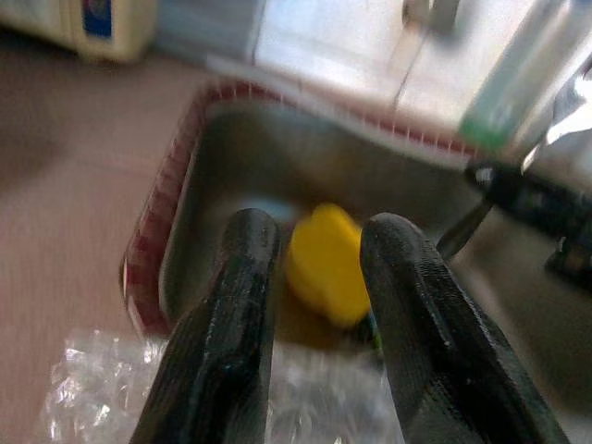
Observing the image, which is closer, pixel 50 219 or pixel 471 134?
pixel 50 219

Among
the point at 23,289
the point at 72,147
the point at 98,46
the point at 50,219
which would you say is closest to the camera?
the point at 23,289

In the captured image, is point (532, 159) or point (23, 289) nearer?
point (23, 289)

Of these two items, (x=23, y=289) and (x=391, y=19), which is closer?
(x=23, y=289)

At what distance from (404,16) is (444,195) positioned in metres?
0.217

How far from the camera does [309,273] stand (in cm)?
35.3

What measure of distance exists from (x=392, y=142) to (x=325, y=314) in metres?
0.204

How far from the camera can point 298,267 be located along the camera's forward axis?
1.186 feet

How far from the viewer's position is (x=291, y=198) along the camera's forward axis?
0.452m

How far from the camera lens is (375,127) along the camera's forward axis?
403 millimetres

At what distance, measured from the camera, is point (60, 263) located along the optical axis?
0.156 meters

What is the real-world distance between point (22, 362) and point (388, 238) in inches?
4.94

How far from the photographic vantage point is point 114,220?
18.3 cm

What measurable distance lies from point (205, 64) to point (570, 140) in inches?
17.51

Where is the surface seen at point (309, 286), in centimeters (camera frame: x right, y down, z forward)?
(1.2, 6.1, 35.9)

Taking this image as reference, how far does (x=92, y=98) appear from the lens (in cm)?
25.6

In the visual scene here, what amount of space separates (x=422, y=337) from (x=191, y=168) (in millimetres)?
220

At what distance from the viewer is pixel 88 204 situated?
0.607 feet

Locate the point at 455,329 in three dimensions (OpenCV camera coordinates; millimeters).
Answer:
(26, 18, 61)

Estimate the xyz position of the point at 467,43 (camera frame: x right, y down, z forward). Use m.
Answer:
(0.208, -0.219, 0.448)

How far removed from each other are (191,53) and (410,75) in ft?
0.877

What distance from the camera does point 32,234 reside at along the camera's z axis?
162mm

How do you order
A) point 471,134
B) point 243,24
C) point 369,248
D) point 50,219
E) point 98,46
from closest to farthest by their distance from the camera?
1. point 369,248
2. point 50,219
3. point 98,46
4. point 243,24
5. point 471,134
